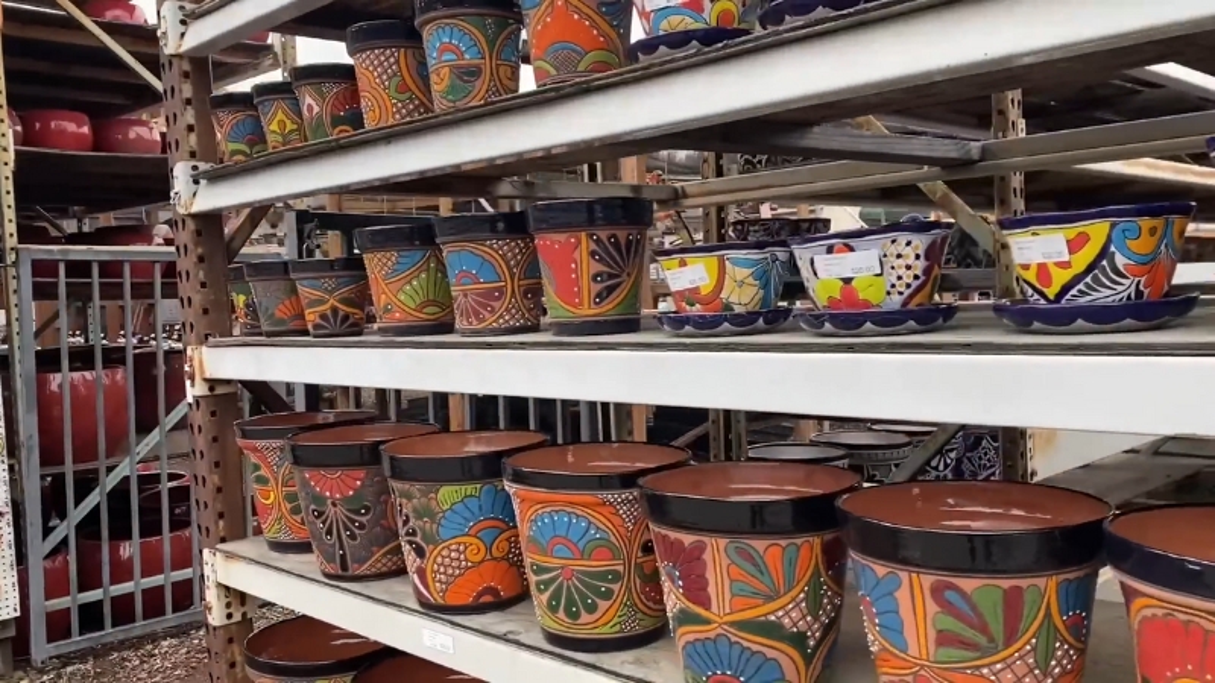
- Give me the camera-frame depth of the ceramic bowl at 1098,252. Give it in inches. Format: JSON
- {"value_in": 79.2}
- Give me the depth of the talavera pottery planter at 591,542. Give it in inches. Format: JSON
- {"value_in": 99.9}
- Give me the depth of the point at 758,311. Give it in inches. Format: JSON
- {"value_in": 95.6}
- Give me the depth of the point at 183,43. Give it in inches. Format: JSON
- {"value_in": 133.2}
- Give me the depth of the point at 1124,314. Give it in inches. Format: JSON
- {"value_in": 78.9}
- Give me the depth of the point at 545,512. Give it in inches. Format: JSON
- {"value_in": 101.2}
